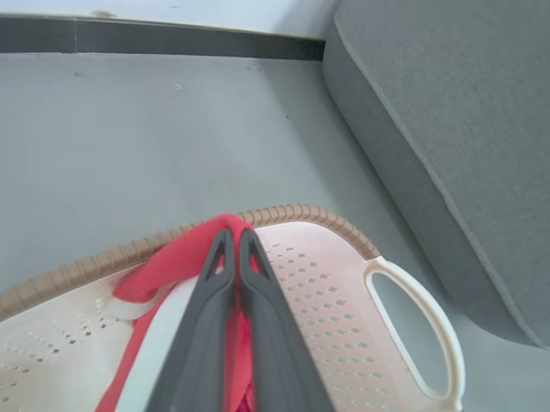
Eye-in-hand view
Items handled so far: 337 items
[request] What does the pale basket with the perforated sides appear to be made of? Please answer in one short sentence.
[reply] The basket appears to be made of plastic.
[request] whether the spot at pixel x=201, y=207 is farther from the viewer than the spot at pixel x=374, y=110
[reply] Nope
[request] what is distance of the grey seat seen at x=478, y=143 to the camera
A rough figure will do.
[reply] 32 cm
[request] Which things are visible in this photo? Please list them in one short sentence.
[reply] The photo shows a gripper, red and white fabric, a pale perforated basket, a grey upholstered piece of furniture, a grey floor, a dark skirting strip and part of a white wall.
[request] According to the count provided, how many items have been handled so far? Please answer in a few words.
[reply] 337 items
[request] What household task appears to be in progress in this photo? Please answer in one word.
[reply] Laundry
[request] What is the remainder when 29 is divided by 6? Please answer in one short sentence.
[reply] The remainder is 5.
